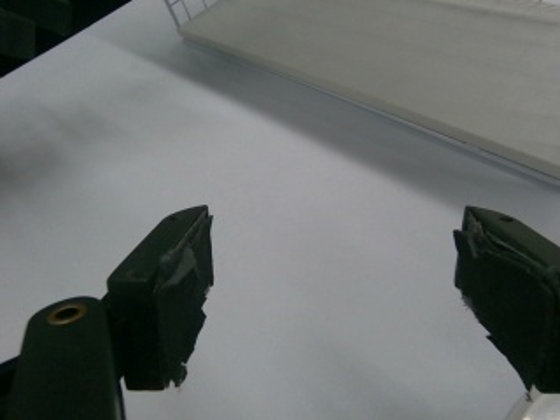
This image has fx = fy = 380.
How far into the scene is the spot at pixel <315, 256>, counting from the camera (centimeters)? It's 22.4 centimeters away.
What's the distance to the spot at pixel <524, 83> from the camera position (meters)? Close to 0.243 meters.
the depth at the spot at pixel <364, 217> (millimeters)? 230 millimeters.
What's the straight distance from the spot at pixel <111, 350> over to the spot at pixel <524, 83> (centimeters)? That's roughly 28.5 centimeters.
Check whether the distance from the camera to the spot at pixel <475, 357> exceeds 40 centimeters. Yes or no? No.
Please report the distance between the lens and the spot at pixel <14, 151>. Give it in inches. Estimated at 14.6 inches.
